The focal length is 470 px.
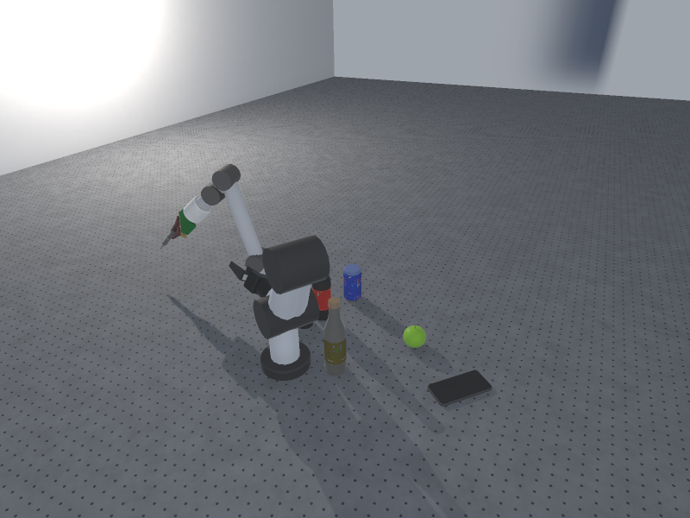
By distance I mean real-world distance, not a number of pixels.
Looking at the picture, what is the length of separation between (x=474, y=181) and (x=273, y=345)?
5.788ft

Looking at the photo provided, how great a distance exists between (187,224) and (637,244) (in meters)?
1.794

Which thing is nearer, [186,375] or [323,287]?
[186,375]

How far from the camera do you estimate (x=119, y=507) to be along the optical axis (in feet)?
3.143

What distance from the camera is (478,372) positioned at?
1278 mm

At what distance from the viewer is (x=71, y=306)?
62.43 inches

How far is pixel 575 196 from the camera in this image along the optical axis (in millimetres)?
2402

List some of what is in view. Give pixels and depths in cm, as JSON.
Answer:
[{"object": "jar", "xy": [352, 282], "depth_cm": 155.4}, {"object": "bottle", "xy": [335, 340], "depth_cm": 122.2}, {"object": "phone", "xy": [459, 388], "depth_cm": 122.8}]

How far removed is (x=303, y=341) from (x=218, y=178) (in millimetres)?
586

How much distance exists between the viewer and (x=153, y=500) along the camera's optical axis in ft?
3.184

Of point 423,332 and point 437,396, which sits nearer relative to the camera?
point 437,396

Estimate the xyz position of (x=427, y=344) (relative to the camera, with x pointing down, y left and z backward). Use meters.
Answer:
(0.255, -0.247, -1.397)

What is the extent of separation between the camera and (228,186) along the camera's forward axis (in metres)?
1.500

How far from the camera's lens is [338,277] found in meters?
1.731

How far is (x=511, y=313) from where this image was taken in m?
1.525

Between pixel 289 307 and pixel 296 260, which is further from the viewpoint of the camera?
pixel 289 307

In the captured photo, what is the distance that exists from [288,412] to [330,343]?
202mm

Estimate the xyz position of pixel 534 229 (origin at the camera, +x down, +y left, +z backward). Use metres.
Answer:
(-0.133, -0.843, -2.072)
